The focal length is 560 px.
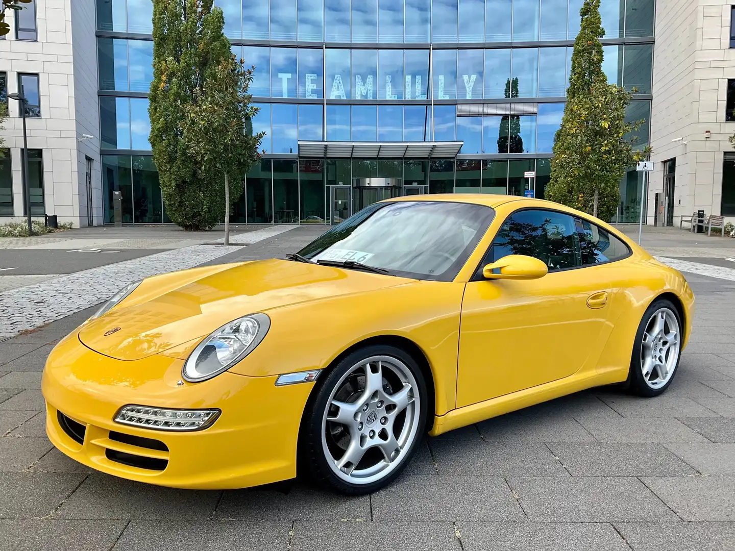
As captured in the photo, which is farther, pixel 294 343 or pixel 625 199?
pixel 625 199

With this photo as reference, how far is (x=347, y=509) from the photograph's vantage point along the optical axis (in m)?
2.44

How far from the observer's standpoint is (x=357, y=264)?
318 centimetres

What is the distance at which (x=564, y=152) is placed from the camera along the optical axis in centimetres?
1783

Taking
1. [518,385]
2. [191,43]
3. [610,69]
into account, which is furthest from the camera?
[610,69]

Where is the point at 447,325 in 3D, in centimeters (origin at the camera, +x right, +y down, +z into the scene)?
(39, 24, 274)

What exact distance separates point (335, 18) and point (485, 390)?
110ft

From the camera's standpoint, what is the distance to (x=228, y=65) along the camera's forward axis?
17.3 meters

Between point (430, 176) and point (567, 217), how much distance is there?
1215 inches

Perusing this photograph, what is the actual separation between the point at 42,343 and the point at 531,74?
105 ft

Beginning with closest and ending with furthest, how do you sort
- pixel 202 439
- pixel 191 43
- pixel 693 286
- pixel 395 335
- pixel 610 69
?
pixel 202 439 < pixel 395 335 < pixel 693 286 < pixel 191 43 < pixel 610 69

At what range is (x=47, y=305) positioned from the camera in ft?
24.3

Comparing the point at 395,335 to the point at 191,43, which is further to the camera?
the point at 191,43

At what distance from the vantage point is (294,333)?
2.34 meters

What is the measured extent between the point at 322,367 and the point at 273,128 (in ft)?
107

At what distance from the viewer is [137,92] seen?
3234 centimetres

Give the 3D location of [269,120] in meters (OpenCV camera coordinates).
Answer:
(-5.76, -9.12, 33.09)

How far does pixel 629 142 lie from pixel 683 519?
17.0 metres

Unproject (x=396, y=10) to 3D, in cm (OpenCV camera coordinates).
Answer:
(167, -1532, 3259)

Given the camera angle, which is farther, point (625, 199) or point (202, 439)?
point (625, 199)

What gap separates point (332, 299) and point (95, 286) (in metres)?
7.74

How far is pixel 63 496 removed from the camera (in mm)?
2500

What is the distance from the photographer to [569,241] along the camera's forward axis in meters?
3.64
